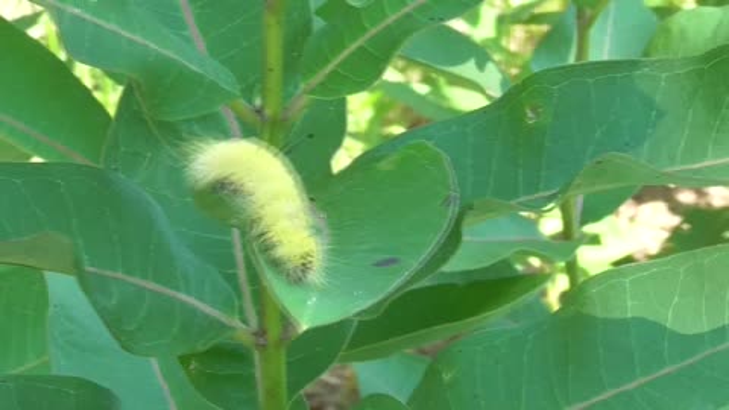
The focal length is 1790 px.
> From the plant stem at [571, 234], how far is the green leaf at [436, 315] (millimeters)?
121 millimeters
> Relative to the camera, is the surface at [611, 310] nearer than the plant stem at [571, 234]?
Yep
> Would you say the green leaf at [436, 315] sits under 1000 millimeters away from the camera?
Yep
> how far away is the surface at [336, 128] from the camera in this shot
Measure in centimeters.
61 centimeters
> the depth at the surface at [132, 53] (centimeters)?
53 centimeters
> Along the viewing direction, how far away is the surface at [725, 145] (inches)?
22 inches
